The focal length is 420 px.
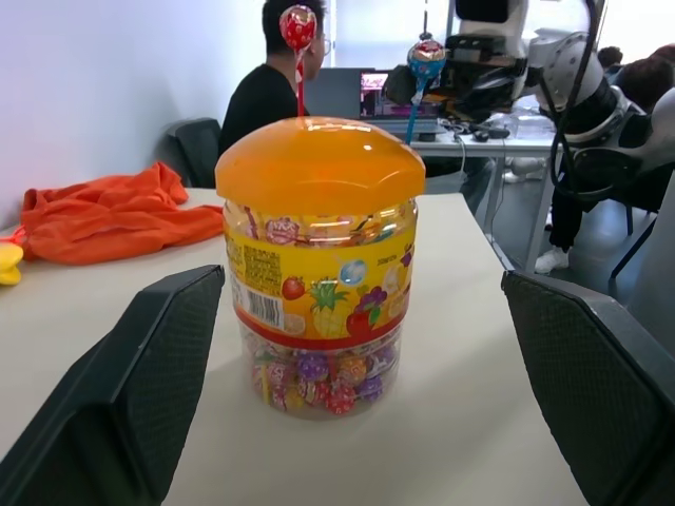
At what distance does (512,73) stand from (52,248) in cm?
60.7

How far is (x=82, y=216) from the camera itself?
2.023 ft

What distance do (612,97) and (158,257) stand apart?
0.57 m

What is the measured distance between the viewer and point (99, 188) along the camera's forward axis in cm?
69.3

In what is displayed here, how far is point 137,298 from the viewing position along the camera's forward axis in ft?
0.24

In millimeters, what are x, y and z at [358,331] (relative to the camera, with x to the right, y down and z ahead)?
(14, 50, 269)

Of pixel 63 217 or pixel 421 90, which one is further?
pixel 63 217

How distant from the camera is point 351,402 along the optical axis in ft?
0.97

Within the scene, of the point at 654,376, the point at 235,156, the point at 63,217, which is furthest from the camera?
the point at 63,217

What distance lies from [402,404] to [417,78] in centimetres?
23.6

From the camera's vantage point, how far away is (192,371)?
80 millimetres

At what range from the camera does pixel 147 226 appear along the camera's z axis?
601 millimetres

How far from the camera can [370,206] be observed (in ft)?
0.77

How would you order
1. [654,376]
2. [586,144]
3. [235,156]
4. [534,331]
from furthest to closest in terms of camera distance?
1. [586,144]
2. [235,156]
3. [534,331]
4. [654,376]

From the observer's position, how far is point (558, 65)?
0.36 m

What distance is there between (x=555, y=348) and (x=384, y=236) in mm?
171

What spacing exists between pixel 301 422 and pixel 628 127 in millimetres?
404

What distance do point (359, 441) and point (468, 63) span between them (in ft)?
0.93

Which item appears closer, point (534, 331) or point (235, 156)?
point (534, 331)

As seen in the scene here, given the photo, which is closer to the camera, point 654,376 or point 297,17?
point 654,376

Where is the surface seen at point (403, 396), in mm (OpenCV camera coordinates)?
(51, 109, 317)

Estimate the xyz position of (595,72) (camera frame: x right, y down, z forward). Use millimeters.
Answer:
(230, -162, 364)

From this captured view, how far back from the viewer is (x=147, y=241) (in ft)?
1.92
